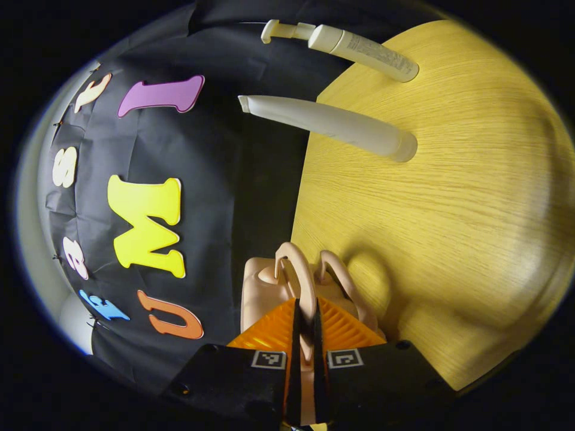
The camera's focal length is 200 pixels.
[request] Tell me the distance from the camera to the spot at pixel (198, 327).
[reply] The camera sees the spot at pixel (198, 327) at a depth of 57.8 cm.
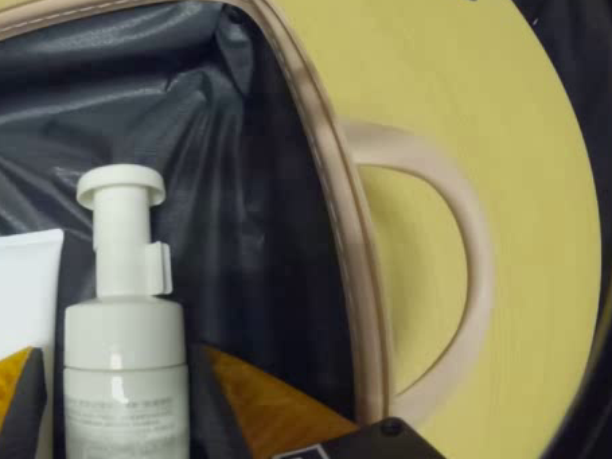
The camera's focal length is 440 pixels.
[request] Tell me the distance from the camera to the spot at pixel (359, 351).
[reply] The camera sees the spot at pixel (359, 351) at a depth of 14.4 cm.
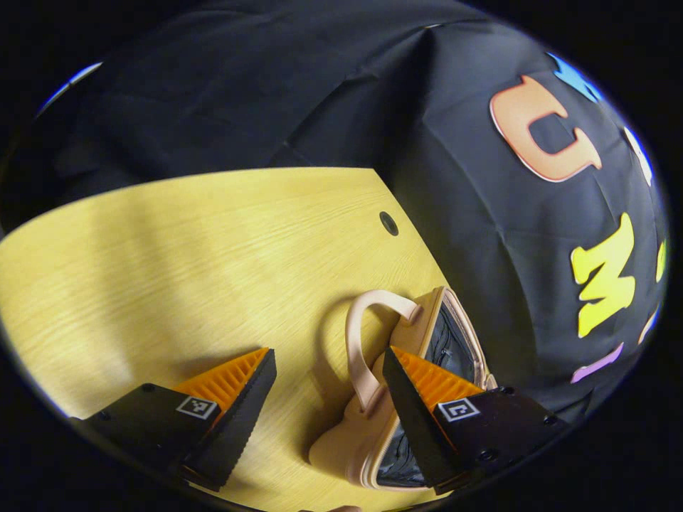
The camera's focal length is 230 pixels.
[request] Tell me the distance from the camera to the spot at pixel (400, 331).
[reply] The camera sees the spot at pixel (400, 331) at a depth of 20.7 cm.
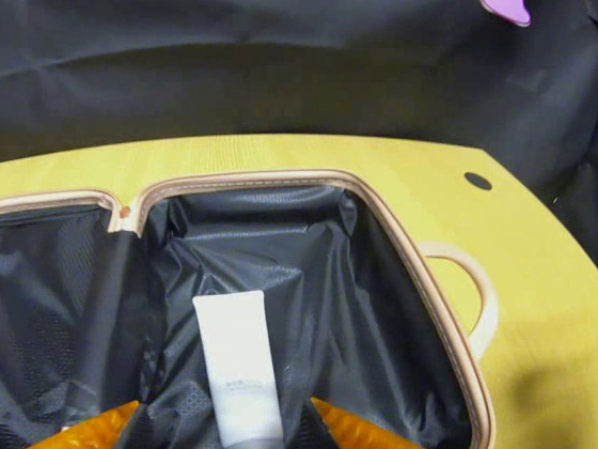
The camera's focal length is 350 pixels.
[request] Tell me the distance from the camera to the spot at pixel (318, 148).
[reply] The camera sees the spot at pixel (318, 148) at a depth of 51.9 cm.
